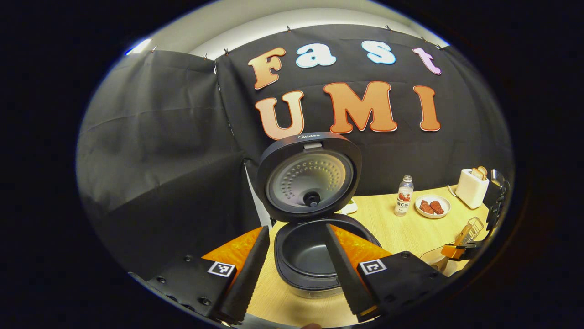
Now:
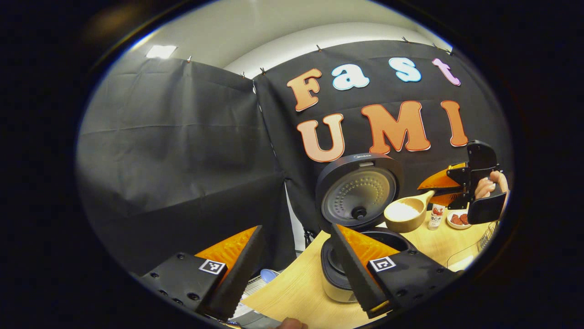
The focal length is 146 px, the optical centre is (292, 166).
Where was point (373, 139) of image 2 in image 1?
[335, 117]
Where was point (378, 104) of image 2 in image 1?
[342, 82]
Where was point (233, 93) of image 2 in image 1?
[191, 75]
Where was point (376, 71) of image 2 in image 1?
[345, 51]
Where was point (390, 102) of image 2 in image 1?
[356, 81]
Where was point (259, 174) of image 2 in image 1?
[216, 157]
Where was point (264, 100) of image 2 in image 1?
[224, 80]
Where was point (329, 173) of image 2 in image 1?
[269, 155]
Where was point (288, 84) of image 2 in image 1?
[250, 62]
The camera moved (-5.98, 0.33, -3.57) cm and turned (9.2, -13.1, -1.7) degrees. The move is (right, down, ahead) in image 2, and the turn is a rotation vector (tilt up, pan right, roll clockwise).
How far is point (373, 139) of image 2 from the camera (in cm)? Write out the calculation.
Match in image 1: (335, 117)
Lens distortion: too large to triangulate
Depth ≈ 68.3 cm
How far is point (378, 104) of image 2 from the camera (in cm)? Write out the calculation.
Match in image 1: (342, 82)
Lens distortion: too large to triangulate
Depth ≈ 62.7 cm
